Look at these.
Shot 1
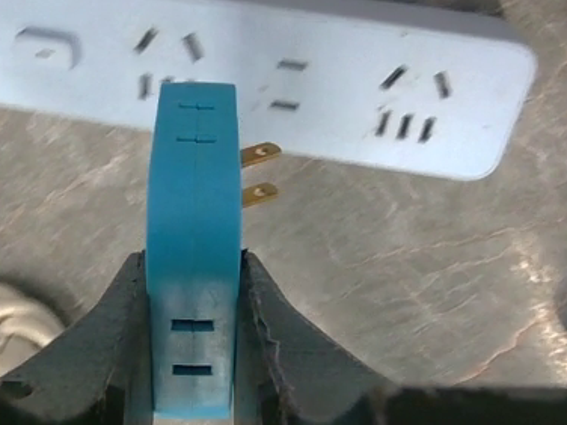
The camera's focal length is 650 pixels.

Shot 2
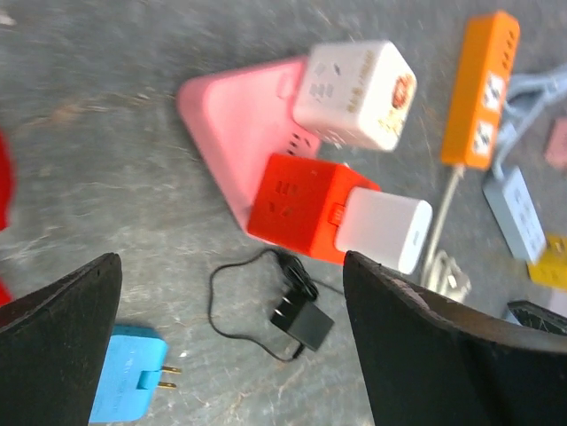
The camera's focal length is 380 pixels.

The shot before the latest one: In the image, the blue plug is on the left.
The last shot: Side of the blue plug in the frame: left.
